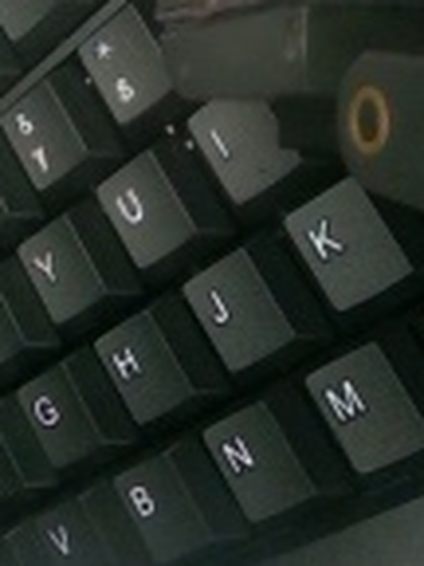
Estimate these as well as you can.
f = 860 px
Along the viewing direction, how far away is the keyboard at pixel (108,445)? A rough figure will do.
14 centimeters
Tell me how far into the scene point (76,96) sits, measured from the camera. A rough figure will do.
13 centimeters
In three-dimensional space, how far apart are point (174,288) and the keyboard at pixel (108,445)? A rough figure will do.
3 centimeters
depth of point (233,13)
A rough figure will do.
8 centimeters
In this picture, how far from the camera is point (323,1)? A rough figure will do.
7 centimeters
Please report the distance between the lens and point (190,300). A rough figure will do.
12 centimeters
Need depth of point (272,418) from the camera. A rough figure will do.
12 centimeters
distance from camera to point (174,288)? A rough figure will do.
13 centimeters
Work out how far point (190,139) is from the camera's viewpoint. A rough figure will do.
12 centimeters
